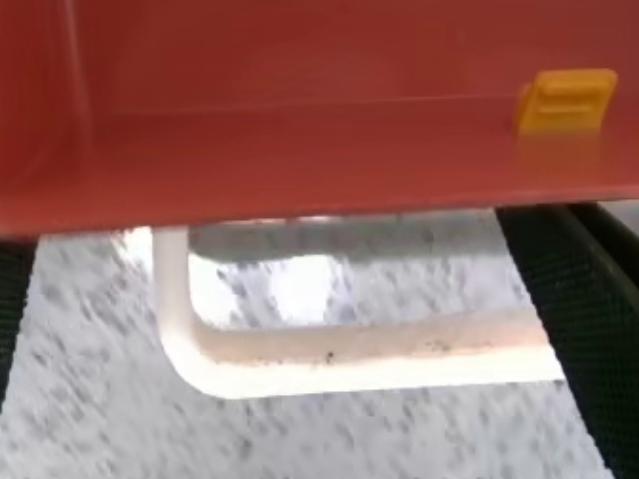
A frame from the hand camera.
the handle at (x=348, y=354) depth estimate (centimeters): 16.7
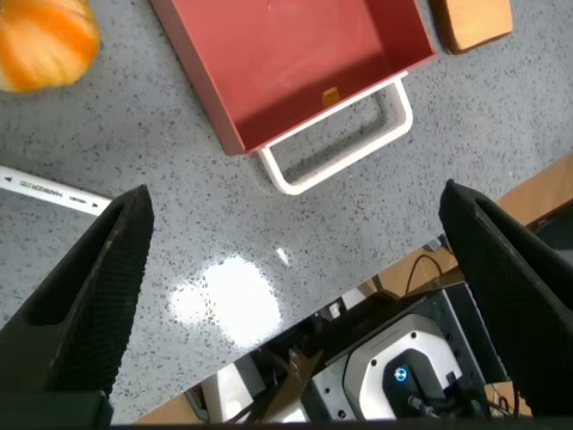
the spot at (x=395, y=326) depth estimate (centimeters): 46.8
